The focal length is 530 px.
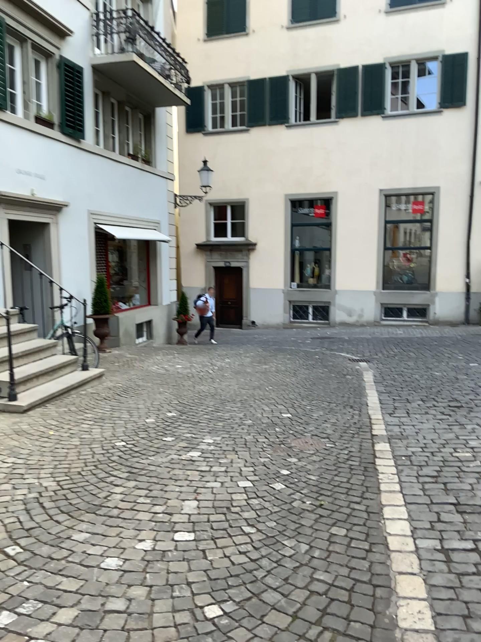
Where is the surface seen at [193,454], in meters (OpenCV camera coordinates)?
(-0.40, 1.10, 4.35)

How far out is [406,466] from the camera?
13.3 ft

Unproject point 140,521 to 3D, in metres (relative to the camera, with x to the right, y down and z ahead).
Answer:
(-0.59, 1.19, 3.12)

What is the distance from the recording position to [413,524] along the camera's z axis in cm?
311

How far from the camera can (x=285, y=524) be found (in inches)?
123

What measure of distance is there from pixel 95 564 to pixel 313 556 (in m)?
1.11

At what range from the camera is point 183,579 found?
99.3 inches

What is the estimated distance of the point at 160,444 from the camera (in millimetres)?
4586

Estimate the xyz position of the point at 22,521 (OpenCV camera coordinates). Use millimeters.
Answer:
(-1283, 1185, 3115)

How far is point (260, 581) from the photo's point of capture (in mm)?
2527

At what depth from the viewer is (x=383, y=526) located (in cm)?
309

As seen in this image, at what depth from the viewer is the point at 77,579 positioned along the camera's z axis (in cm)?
252

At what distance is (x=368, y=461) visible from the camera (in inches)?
165

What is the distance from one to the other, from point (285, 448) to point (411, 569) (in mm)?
1920
